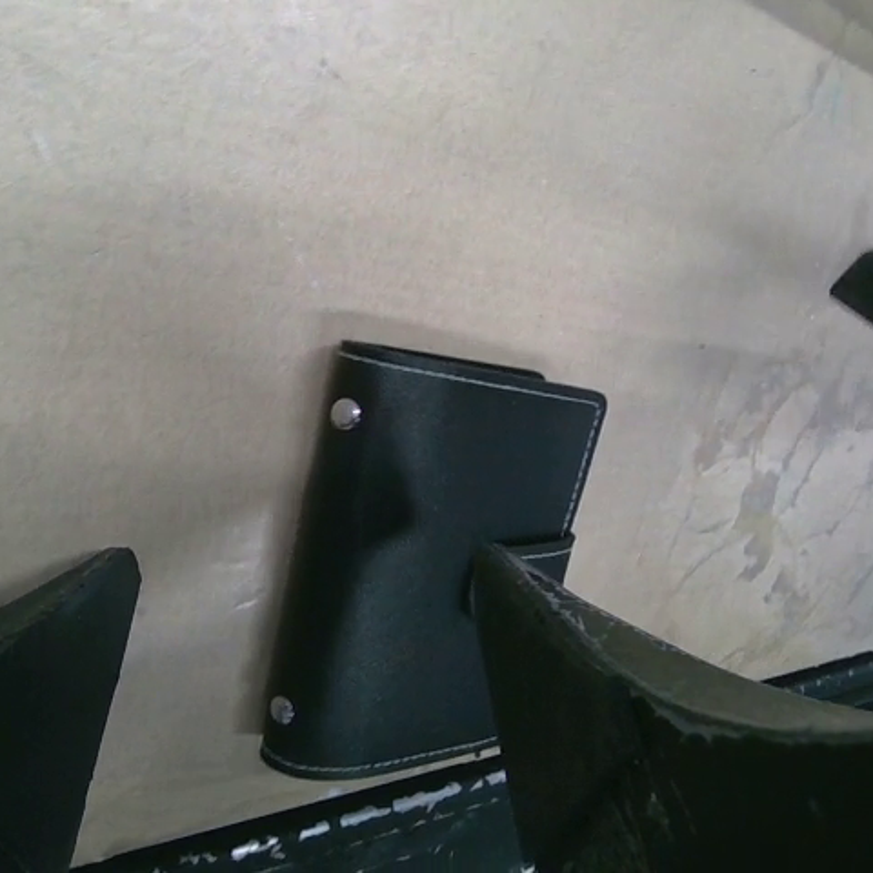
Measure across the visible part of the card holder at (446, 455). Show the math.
Actual size ≈ 10.6 cm
Opposite edges: (381, 771), (475, 363)
Apparent size = √((475 − 381)² + (771 − 363)²) = 419 px
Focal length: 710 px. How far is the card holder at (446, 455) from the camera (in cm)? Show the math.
Depth = focal length × actual size / apparent size = 710 × 10.6 / 419 = 18.0 cm
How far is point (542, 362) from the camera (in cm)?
20.0
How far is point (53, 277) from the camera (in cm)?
13.2
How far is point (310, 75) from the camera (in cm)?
14.7
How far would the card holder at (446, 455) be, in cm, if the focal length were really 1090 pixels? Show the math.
Depth = focal length × actual size / apparent size = 1090 × 10.6 / 419 = 27.6 cm
